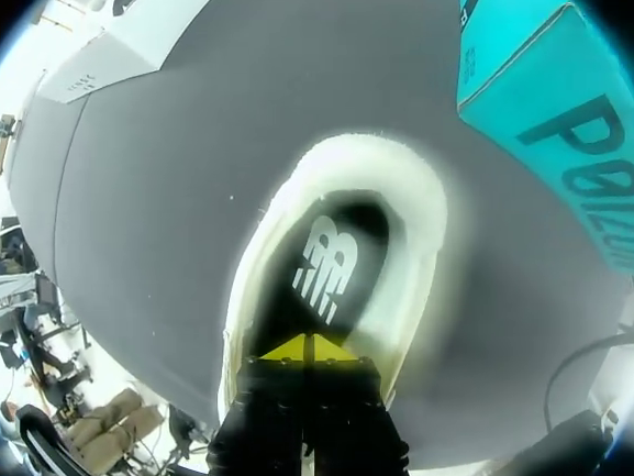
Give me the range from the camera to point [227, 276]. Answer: around 17.6 centimeters
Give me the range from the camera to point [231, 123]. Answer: around 16.8 centimeters
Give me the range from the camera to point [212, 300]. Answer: around 17.9 centimeters
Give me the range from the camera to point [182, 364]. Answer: around 18.9 centimeters
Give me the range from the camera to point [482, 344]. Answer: around 16.0 centimeters
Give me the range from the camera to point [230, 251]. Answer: around 17.5 centimeters
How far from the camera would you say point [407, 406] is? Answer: around 17.1 centimeters
